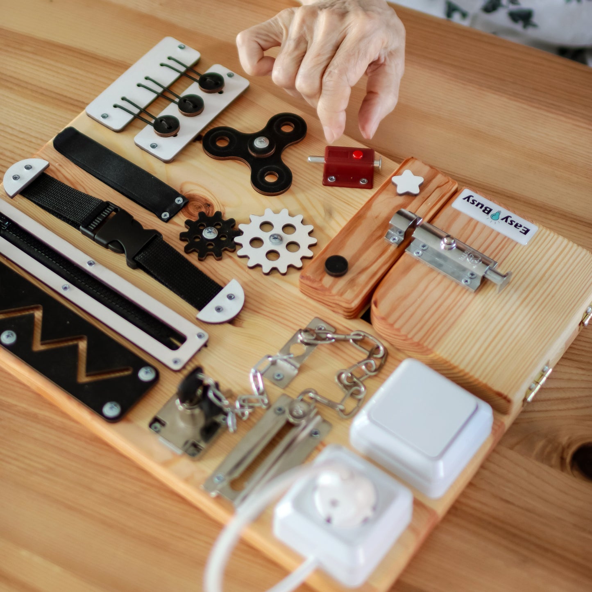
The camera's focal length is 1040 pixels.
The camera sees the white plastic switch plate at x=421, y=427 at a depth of 0.602 metres.
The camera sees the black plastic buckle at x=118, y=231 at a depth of 0.706 metres.
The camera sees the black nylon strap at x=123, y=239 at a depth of 0.704 metres.
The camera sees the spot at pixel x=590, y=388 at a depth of 0.686 metres.
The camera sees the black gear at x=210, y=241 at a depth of 0.712 metres.
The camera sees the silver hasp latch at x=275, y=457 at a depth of 0.619 metres.
